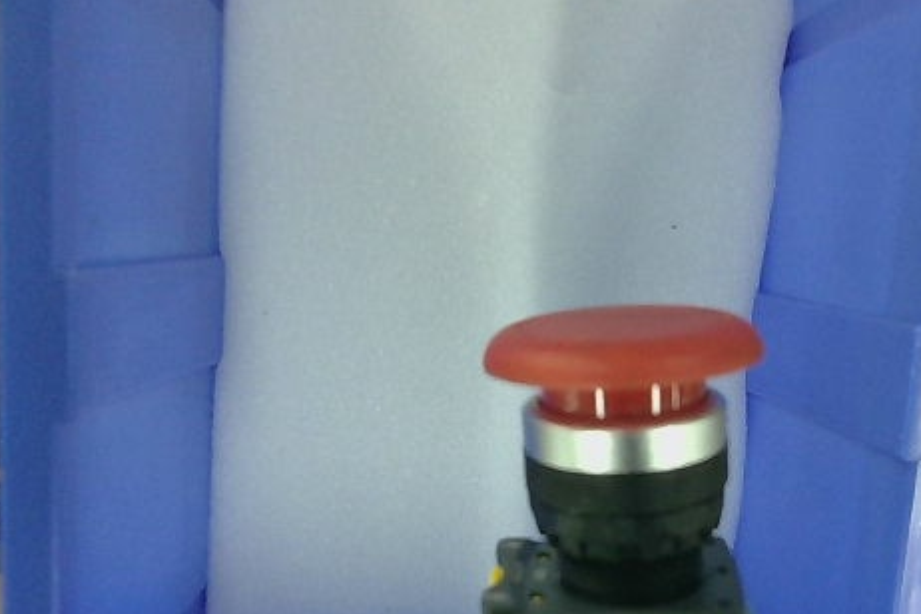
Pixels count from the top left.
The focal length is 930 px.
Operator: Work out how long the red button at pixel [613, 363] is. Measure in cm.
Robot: 4.1 centimeters
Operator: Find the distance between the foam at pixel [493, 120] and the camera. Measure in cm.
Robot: 27.8 centimeters
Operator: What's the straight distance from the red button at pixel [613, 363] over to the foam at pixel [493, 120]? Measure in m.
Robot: 0.170 meters
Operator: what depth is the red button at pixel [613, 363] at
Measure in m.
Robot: 0.130 meters
